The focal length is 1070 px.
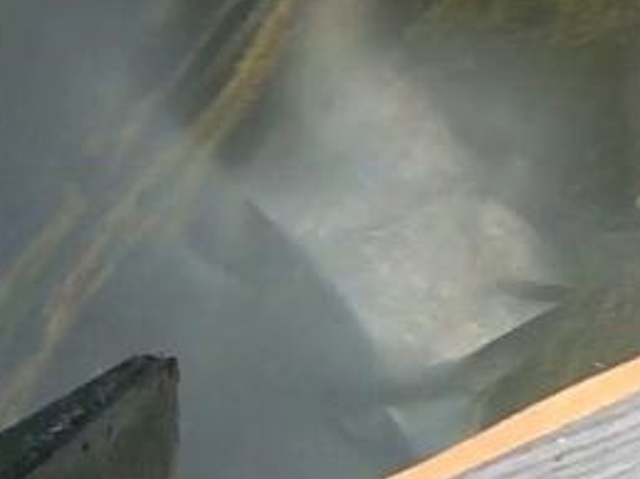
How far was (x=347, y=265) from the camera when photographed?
18.8 centimetres

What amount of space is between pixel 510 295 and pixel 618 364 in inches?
1.02

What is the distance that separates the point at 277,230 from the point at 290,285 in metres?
0.011

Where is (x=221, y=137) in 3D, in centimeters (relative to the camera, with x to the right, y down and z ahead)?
(-1.5, -1.7, 17.7)

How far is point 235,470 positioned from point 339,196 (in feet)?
0.225

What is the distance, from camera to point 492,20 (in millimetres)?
159

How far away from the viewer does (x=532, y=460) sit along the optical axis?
8.41 inches

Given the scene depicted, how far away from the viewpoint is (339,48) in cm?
16.6

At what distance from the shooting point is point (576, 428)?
20.7cm

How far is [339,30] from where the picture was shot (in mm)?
164

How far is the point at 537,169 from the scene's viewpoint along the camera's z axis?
173 millimetres

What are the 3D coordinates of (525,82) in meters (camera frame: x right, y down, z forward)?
(0.032, -0.024, 0.165)

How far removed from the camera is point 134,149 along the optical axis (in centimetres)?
18.0

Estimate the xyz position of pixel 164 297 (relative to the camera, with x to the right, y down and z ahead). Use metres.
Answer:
(-0.027, 0.010, 0.197)

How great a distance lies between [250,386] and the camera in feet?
0.674

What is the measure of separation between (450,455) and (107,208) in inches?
3.19
